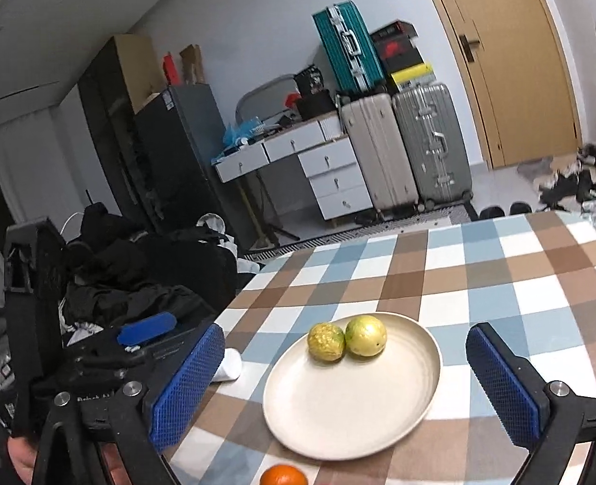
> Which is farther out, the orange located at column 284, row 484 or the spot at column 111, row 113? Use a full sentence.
In this photo, of the orange located at column 284, row 484 and the spot at column 111, row 113, the more distant one is the spot at column 111, row 113.
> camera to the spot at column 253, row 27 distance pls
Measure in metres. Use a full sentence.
The distance from the camera to the spot at column 253, row 27 is 2.085 m.
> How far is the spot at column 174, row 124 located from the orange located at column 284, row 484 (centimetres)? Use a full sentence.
Between the spot at column 174, row 124 and the orange located at column 284, row 484, the distance is 249.6 cm.
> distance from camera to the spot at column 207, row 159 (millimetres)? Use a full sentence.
Looking through the camera, the spot at column 207, row 159 is about 2308 mm away.
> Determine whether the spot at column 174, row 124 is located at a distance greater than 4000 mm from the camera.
Nope.
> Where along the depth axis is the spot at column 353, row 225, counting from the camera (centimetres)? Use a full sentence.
The spot at column 353, row 225 is at a depth of 217.5 cm.
